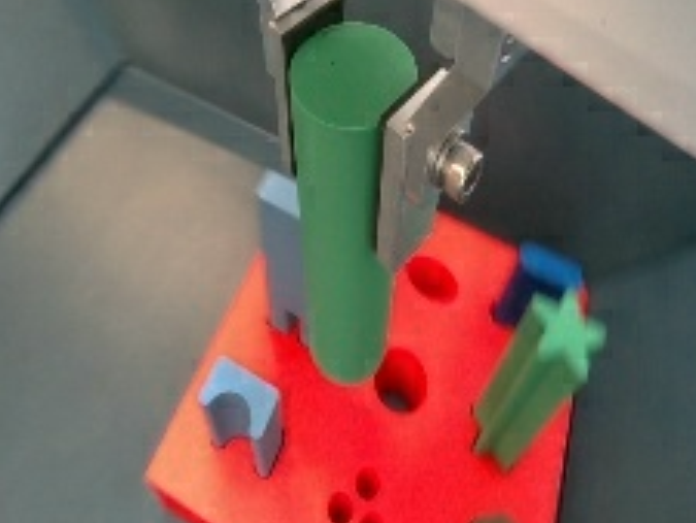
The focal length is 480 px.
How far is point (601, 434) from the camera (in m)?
0.34
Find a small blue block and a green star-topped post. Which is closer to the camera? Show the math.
Small blue block: at (233, 400), depth ≈ 26.9 cm
Green star-topped post: at (552, 351), depth ≈ 22.0 cm
Comparison: 22.0 < 26.9
Closer: green star-topped post
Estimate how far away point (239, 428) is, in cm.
29.4
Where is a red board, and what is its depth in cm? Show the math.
Pixel: (403, 484)
Edges: (213, 338), (554, 508)
Size in the image = sqrt((554 - 213)^2 + (508 - 338)^2) = 381 px
Physical size ≈ 23.1 cm
Distance = focal length * physical size / size in the image = 480 * 23.1 / 381 = 29.1 cm
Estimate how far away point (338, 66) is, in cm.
12.8
